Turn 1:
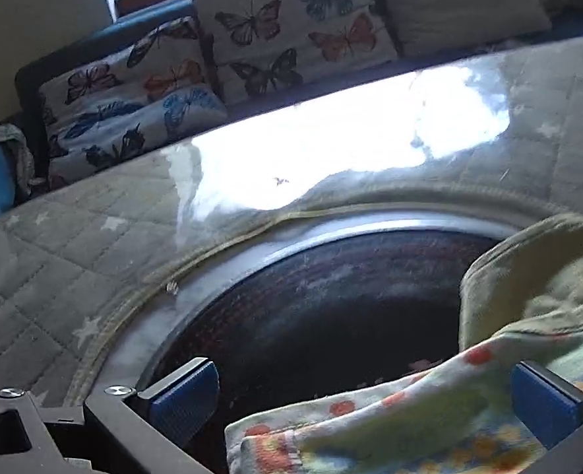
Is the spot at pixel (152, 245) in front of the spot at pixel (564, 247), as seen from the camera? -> nope
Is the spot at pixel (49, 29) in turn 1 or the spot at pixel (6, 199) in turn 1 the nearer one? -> spot at pixel (6, 199) in turn 1
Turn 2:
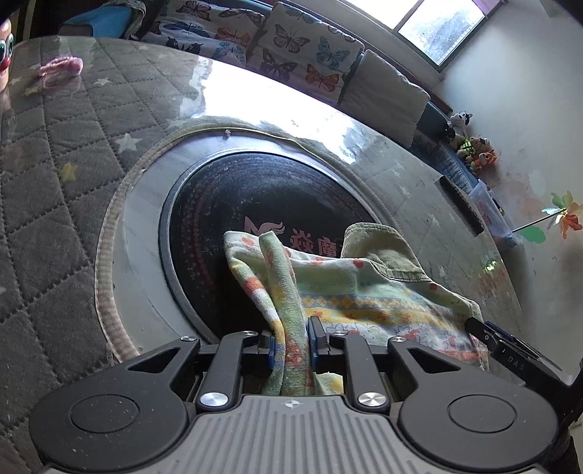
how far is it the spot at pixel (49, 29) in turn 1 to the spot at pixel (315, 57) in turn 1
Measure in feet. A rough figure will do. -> 3
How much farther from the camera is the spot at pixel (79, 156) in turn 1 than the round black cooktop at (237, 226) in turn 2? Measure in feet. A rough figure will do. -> 4
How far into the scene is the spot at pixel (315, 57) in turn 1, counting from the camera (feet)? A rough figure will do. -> 5
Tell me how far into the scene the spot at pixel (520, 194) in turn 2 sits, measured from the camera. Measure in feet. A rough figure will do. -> 4
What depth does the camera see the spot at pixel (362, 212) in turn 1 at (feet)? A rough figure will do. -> 1
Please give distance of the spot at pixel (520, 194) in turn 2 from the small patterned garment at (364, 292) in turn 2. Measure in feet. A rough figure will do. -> 6
